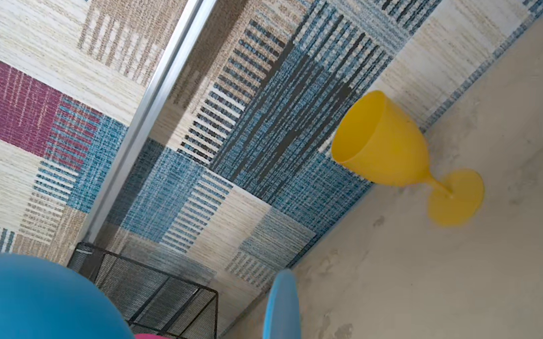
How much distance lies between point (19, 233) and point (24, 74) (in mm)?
336

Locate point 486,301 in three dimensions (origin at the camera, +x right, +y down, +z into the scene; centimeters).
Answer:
(21.5, 12.5, 34.2)

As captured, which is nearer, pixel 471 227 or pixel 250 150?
pixel 471 227

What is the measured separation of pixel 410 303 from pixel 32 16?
612 millimetres

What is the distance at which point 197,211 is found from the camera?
662 millimetres

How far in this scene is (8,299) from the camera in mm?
114

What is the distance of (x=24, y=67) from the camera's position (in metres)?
0.49

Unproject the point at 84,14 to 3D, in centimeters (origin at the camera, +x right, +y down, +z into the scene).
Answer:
(-25.9, -20.0, 46.3)

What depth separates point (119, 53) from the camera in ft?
1.62

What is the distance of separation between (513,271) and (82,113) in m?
0.61

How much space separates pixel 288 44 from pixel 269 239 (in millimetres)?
365

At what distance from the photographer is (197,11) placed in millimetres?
416

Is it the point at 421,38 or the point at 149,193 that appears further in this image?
the point at 149,193

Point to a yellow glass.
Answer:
[385, 152]

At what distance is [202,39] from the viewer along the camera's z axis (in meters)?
0.49

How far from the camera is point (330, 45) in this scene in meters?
0.50

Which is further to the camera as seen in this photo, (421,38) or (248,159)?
(248,159)

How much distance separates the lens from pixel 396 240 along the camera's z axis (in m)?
0.48
